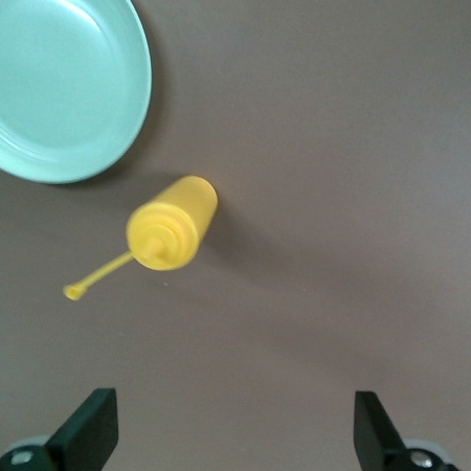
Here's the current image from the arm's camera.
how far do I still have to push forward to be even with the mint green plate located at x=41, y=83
That'd be 23.0 cm.
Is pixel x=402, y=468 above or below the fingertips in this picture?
Pixel x=402, y=468 appears below the fingertips in the picture.
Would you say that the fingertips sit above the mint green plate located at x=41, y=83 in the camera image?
No.
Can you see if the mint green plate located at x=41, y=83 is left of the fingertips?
Yes.
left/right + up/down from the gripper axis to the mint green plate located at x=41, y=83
Shift 19.3 cm to the left and 19.0 cm up.
